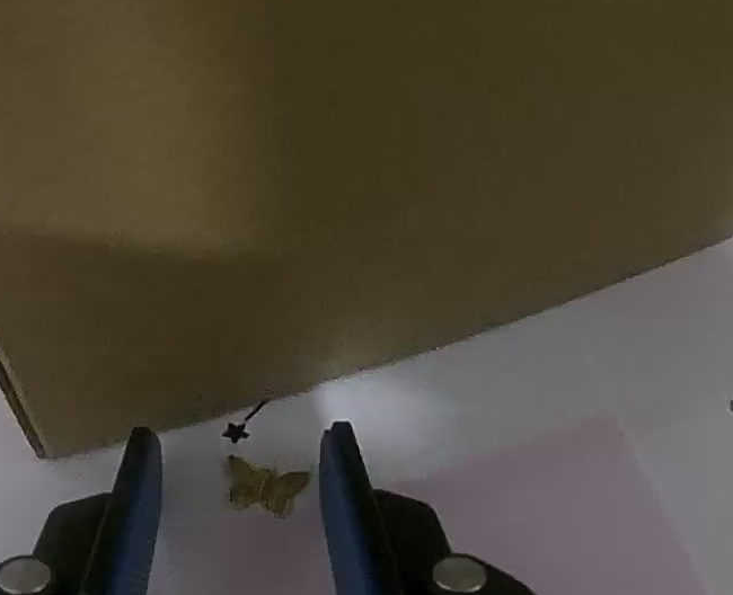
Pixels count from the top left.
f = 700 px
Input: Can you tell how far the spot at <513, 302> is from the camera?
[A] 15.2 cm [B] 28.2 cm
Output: [A] 15.2 cm
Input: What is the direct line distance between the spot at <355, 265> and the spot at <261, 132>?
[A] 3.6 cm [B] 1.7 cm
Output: [A] 3.6 cm
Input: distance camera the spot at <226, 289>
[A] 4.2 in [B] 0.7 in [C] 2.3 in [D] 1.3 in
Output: [A] 4.2 in
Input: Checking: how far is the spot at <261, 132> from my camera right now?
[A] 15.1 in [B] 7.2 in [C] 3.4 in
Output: [C] 3.4 in
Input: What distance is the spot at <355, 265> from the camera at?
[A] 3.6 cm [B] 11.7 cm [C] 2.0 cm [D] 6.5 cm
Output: [B] 11.7 cm
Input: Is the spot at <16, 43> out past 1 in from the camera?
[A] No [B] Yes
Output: [B] Yes
